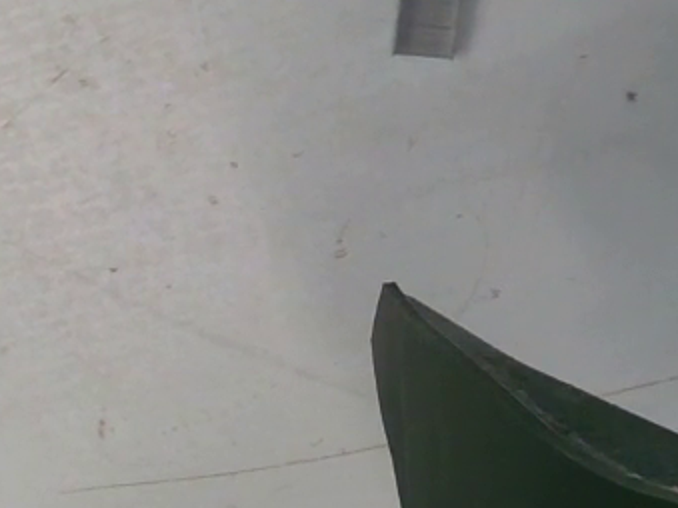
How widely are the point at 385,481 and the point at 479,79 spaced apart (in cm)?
10.8

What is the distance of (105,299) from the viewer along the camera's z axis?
8.82 inches

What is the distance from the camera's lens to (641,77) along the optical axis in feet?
0.65

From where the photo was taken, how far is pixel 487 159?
0.21 metres

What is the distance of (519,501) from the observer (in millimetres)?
96

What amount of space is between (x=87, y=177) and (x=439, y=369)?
124 millimetres

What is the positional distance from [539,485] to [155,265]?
0.478 ft

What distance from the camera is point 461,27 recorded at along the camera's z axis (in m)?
0.20

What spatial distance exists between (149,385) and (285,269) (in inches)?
2.04

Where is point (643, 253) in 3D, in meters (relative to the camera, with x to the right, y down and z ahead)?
(0.067, -0.001, 0.212)

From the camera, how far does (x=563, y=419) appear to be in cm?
9.8

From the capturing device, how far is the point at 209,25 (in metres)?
0.20

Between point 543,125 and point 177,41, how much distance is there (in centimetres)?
8.5

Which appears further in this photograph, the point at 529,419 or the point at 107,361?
the point at 107,361

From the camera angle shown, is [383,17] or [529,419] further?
[383,17]

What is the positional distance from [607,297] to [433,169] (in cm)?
5.0

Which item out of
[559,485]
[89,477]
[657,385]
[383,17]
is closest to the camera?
[559,485]

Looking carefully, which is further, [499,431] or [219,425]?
[219,425]

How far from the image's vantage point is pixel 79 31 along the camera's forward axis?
199mm

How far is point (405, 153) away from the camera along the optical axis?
0.21 meters

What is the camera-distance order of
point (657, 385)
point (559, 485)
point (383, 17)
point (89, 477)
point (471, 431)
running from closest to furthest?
1. point (559, 485)
2. point (471, 431)
3. point (383, 17)
4. point (657, 385)
5. point (89, 477)

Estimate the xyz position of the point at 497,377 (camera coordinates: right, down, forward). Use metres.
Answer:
(0.018, 0.014, 0.109)

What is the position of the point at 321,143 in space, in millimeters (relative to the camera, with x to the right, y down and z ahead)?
(-5, -26, 206)
